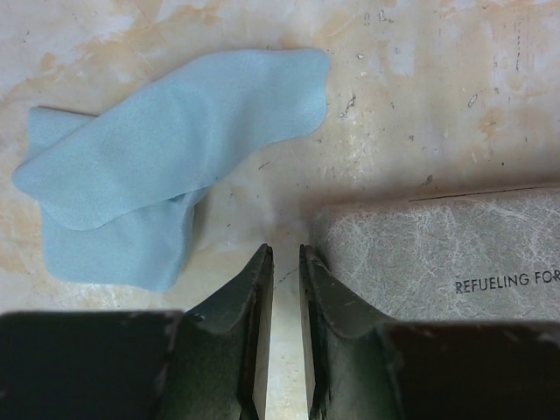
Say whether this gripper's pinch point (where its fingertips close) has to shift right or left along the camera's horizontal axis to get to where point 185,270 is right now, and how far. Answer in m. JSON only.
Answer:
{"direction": "left", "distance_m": 0.045}

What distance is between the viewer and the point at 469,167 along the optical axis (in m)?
0.167

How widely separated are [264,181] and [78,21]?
0.094 meters

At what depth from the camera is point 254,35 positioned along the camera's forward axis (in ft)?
0.455

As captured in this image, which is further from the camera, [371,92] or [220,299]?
[371,92]

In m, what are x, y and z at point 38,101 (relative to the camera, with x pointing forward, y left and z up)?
(0.131, 0.095, 0.042)

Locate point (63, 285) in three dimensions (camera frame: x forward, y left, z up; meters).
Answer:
(0.147, 0.096, -0.033)

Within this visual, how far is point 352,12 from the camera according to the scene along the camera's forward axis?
0.469 ft

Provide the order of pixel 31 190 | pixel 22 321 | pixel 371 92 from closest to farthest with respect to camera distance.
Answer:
pixel 22 321 → pixel 31 190 → pixel 371 92

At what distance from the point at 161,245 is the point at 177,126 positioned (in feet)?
0.165

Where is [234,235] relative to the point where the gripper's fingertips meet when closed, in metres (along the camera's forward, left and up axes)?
(0.006, 0.023, 0.008)

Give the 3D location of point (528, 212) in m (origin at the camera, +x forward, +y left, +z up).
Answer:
(0.133, -0.096, -0.001)

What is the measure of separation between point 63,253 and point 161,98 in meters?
0.080

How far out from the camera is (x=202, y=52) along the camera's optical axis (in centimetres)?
13.7

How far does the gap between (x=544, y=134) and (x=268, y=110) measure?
5.61 inches

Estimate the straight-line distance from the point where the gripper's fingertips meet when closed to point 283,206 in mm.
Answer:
22

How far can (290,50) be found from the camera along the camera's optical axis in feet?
0.423

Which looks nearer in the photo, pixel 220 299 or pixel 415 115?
pixel 220 299

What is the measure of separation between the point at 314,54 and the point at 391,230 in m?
0.075

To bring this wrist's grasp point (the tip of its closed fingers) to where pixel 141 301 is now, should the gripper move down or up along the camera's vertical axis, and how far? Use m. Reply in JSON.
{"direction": "down", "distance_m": 0.022}

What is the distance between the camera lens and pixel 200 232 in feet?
0.498

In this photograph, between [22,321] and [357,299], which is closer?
[22,321]

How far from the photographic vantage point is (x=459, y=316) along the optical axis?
0.435 feet

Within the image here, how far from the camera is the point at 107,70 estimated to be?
0.132 metres

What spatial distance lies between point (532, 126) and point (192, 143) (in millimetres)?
164

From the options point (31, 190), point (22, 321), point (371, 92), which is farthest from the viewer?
point (371, 92)

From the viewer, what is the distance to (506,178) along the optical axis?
0.564 ft
